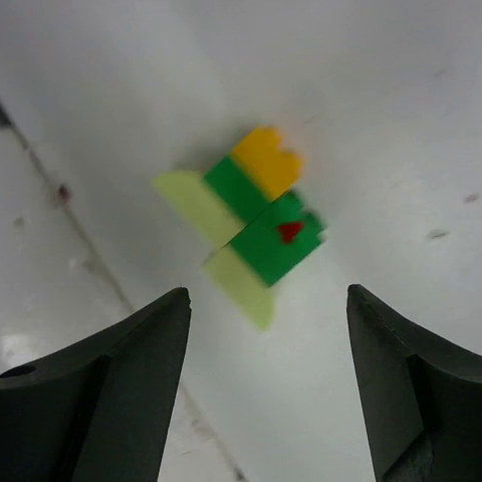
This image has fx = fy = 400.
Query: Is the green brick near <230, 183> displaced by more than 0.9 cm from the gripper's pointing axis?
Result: yes
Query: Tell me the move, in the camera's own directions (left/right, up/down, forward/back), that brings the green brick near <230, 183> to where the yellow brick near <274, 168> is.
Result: right by 2.1 cm, up by 0.7 cm, back by 0.1 cm
